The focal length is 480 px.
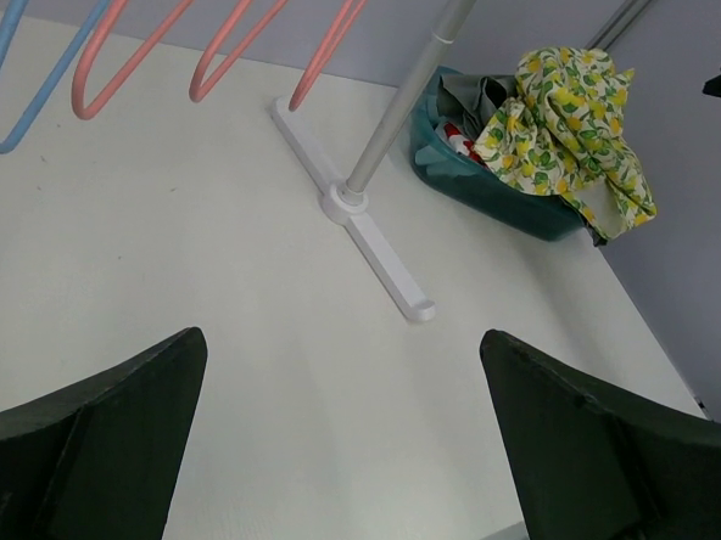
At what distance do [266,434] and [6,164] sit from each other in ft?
1.195

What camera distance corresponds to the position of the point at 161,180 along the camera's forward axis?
52.6 cm

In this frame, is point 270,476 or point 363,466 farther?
point 363,466

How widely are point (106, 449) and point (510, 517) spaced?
50.1 centimetres

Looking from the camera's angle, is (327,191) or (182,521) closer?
(182,521)

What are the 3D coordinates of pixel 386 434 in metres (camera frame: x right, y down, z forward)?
(0.026, 0.167, 0.477)

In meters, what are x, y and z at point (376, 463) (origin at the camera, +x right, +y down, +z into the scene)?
(0.016, 0.188, 0.455)

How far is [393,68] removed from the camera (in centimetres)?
82.7

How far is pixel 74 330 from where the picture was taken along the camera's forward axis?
15.77 inches

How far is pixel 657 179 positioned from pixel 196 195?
77.7 centimetres

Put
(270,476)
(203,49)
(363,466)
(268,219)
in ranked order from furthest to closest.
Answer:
(203,49) > (268,219) > (363,466) > (270,476)

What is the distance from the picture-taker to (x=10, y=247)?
0.414m

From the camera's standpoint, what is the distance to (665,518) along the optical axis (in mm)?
65

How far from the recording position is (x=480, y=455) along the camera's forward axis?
511 mm

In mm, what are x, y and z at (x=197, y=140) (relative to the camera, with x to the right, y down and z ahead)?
(-201, -160, 583)

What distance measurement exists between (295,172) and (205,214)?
0.490 feet

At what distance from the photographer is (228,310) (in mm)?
475

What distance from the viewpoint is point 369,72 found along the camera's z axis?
0.818 m

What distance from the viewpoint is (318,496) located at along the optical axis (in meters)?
0.415

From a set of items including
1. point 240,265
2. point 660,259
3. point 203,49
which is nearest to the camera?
point 240,265

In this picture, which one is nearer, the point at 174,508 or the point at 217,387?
the point at 174,508

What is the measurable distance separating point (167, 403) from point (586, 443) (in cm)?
9.4

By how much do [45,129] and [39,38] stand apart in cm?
15.2
